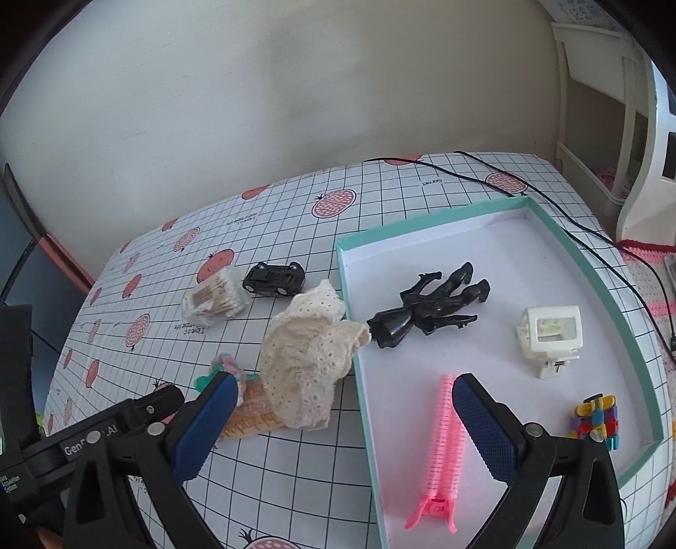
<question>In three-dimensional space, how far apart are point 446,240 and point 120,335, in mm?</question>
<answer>542</answer>
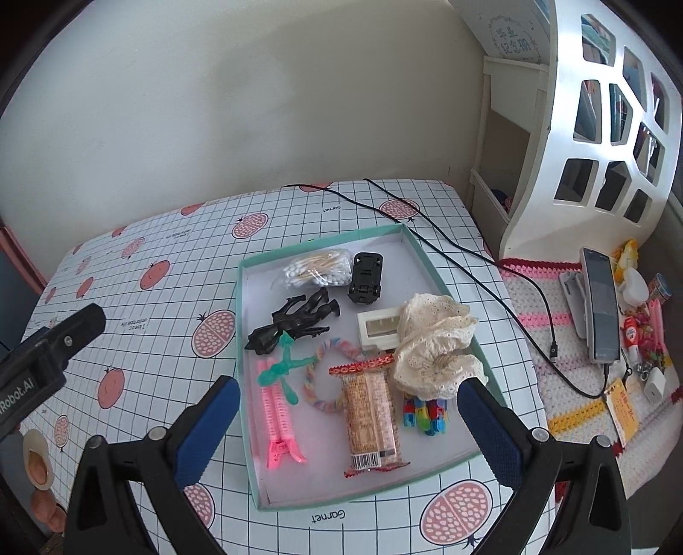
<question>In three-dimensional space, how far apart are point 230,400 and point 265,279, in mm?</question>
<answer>258</answer>
